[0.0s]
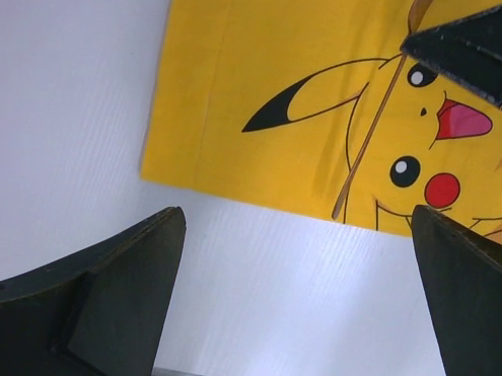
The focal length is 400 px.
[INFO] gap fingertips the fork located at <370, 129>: 21 cm.
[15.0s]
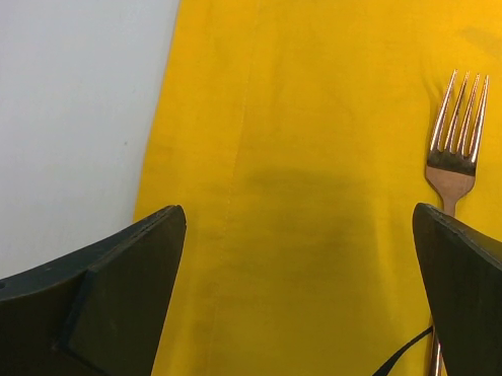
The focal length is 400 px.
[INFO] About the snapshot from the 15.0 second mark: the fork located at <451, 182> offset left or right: 7 cm right.
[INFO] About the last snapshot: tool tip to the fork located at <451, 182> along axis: 3 cm.
